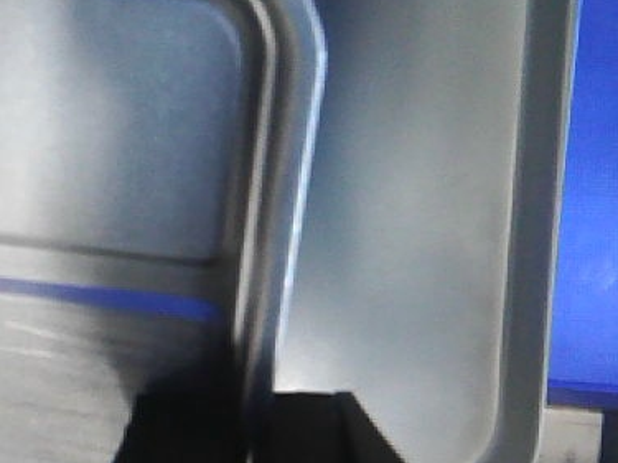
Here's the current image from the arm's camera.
### So which is further, point (65, 259) or point (564, 22)?
point (564, 22)

### Point (239, 392) from point (503, 66), distance (cm)? Leave out the unit.
18.4

### distance camera point (208, 218)
Report lengths in cm. Leave out the unit.
11.5

### How far back from the lens is point (503, 66) (cm)? Leave out the unit.
26.2

### What distance separates point (229, 160) from the camera (cm)? Leave out the unit.
11.3

### Compare the depth of point (239, 392) and point (508, 56). Which is farther?
point (508, 56)

